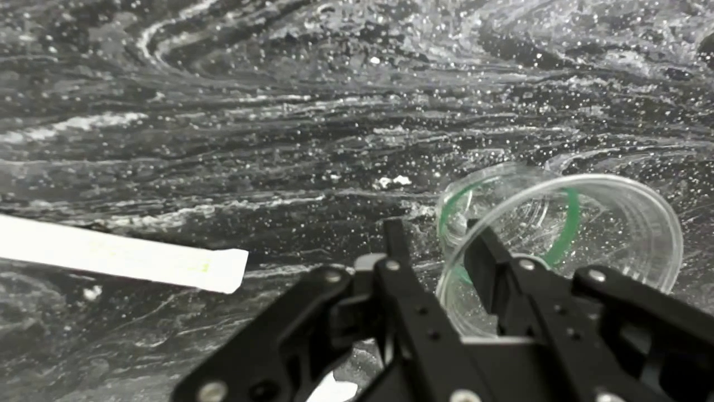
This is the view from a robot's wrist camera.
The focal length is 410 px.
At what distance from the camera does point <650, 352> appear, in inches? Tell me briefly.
From the viewpoint of this photo, point <650, 352> is 4.1 in away.
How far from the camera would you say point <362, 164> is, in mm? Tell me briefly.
Point <362, 164> has a depth from the camera of 198 mm.
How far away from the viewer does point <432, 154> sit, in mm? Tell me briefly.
The camera sees point <432, 154> at a depth of 201 mm.
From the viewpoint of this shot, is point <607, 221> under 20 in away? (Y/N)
Y
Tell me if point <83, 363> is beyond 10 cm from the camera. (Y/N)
Y
